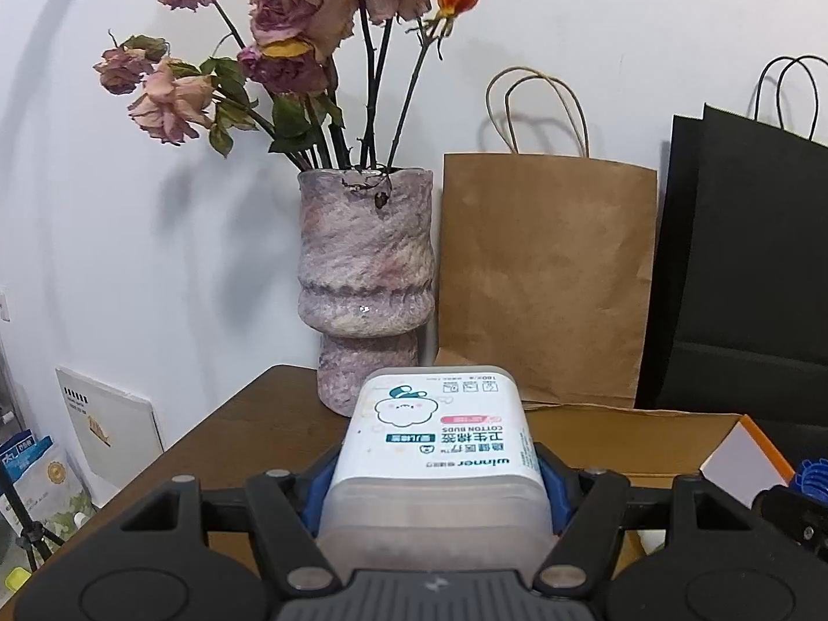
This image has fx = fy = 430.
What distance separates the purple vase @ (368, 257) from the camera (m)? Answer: Approximately 0.353 m.
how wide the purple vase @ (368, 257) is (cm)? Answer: 12.0 cm
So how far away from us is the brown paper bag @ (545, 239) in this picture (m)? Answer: It's 0.373 m away.
